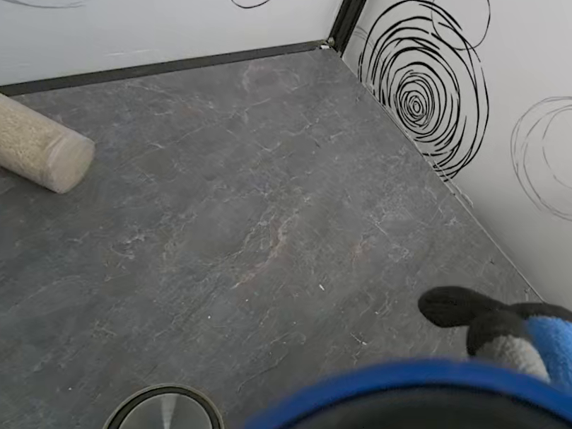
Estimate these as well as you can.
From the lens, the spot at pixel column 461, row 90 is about 32.1 inches away.
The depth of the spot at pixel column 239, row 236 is 25.7 inches.
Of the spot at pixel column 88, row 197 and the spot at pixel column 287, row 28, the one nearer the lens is the spot at pixel column 88, row 197.
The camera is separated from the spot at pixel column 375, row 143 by 32.9 inches.
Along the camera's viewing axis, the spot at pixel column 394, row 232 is 28.8 inches out.
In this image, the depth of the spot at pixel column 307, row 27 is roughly 36.8 inches.
